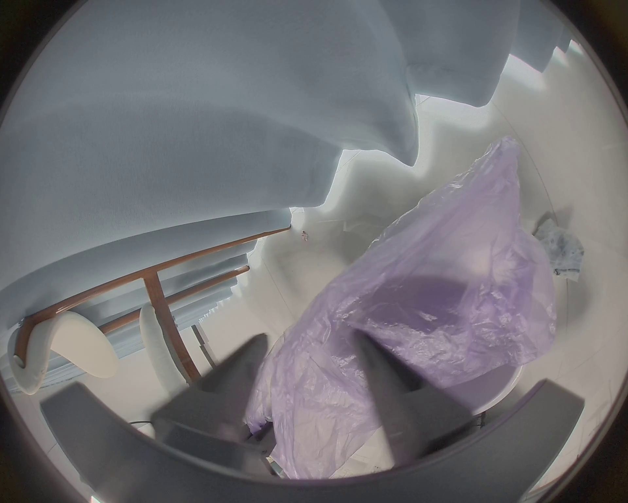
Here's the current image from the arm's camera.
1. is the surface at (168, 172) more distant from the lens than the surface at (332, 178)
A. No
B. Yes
A. No
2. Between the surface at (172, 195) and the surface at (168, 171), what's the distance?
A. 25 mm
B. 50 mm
A. 25 mm
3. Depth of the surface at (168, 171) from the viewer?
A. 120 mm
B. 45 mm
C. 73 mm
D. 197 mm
A. 120 mm
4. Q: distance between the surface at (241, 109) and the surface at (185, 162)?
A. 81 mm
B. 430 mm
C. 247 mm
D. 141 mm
A. 81 mm
